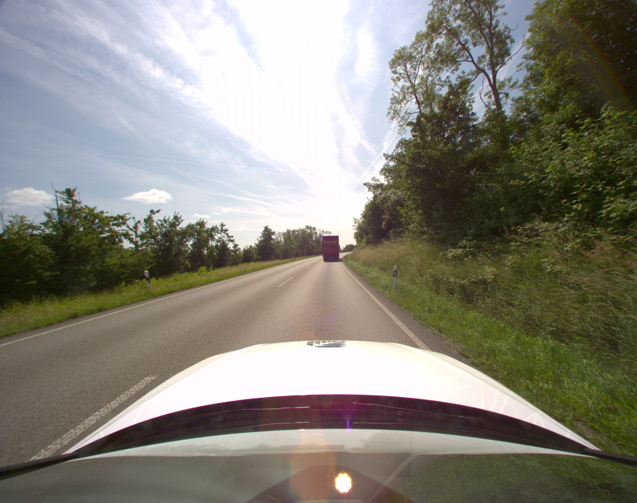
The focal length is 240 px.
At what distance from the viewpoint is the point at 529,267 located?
19.9 feet

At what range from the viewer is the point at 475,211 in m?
11.2

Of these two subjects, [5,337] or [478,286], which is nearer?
[5,337]

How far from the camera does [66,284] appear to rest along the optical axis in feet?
55.4

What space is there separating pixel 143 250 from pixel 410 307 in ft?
97.9

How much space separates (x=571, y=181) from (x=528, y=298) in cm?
400

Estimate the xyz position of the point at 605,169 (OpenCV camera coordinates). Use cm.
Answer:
(739, -209, 624)

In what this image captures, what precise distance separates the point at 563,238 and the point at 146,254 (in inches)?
1189

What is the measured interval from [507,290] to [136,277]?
2866 centimetres

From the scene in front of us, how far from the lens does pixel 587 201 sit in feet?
21.3

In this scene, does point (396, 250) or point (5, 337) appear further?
point (396, 250)

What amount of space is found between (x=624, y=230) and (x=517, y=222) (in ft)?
10.4

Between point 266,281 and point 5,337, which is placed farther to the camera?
point 266,281

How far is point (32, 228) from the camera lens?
1593 cm

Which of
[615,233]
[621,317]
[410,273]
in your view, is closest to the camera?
[621,317]

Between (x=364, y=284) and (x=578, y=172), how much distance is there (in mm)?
7565

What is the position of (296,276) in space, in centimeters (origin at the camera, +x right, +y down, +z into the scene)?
(-169, 165, 1511)

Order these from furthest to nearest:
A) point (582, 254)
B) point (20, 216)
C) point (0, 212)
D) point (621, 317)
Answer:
point (20, 216) → point (0, 212) → point (582, 254) → point (621, 317)

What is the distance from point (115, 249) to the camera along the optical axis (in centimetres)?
2481

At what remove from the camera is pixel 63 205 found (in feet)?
67.3

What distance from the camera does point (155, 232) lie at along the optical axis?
28178 mm

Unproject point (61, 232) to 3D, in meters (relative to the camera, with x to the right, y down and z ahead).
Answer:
(-19.31, -1.30, 17.63)

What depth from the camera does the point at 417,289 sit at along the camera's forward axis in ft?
28.1
